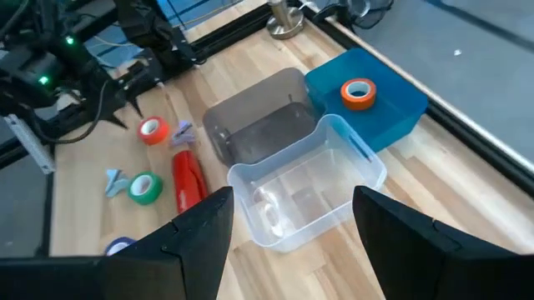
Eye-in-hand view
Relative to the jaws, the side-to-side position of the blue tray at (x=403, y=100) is 0.21 m to the right.
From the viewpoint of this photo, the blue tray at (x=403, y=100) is 0.45 m away.
